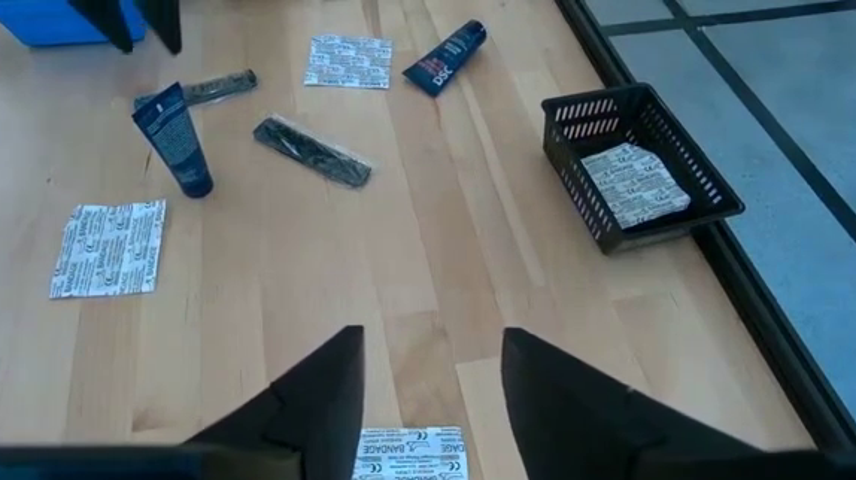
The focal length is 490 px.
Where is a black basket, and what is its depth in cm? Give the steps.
Location: (595, 120)
Endpoints: (571, 196), (684, 132)
Apparent span = sqrt((684 - 571)**2 + (196 - 132)**2) = 130 px
Real span ~ 11.6 cm
Depth = focal length * real span / apparent span = 490 * 11.6 / 130 = 43.7 cm
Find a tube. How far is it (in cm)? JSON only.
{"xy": [161, 118], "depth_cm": 36.6}
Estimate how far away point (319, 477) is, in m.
0.065
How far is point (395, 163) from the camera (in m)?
0.466
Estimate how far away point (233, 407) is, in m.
0.348
